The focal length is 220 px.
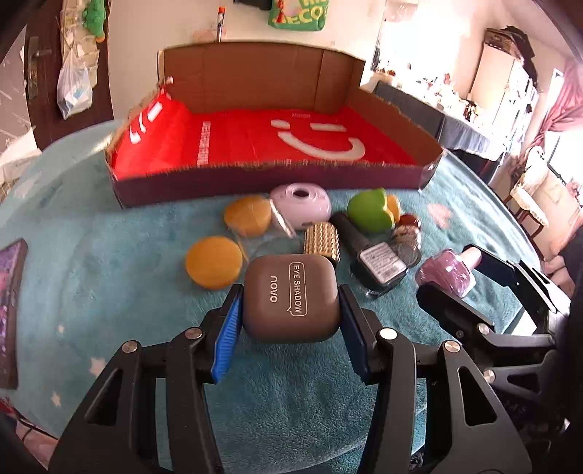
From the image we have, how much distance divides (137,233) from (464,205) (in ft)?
1.367

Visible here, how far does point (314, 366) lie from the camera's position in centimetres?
11.4

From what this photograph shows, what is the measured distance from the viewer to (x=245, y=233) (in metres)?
0.165

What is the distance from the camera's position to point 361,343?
0.249 ft

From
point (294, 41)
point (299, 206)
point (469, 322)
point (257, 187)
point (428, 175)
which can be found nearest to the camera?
point (469, 322)

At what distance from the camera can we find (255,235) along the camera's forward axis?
0.170m

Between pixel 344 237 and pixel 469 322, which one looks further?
pixel 344 237

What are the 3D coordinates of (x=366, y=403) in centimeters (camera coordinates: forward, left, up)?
(9.8, -4.5, -10.0)

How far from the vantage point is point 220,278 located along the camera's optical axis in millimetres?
131

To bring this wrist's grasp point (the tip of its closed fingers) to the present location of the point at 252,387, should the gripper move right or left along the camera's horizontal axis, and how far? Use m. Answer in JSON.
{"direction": "left", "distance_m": 0.020}

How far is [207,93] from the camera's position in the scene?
0.324 metres

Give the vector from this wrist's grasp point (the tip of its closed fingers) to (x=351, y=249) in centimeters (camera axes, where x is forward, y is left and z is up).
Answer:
(3.6, -4.7, 2.2)

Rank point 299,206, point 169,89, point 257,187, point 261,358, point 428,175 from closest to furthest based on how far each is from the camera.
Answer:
point 261,358 < point 299,206 < point 257,187 < point 428,175 < point 169,89

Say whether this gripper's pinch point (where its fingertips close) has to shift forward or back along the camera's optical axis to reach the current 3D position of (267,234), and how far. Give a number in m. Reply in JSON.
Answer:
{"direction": "forward", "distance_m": 0.043}

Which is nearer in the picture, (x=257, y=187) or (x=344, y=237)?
(x=344, y=237)

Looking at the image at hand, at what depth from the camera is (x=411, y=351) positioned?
2.54 inches

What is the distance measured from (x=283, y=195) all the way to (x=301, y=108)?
304mm

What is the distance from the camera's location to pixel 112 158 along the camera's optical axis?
0.441 ft

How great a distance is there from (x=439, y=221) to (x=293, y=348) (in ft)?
0.738

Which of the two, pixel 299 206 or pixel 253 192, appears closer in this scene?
pixel 299 206

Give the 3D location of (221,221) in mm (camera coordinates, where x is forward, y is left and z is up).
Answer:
(181, 57, 9)

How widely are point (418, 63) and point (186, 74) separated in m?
1.840

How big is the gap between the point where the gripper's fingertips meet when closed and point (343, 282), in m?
0.048

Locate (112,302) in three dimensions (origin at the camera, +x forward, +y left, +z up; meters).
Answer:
(0.115, 0.123, -0.048)

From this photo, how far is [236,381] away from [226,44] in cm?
43.4

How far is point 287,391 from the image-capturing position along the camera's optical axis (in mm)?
102

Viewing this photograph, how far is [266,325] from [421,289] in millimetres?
93
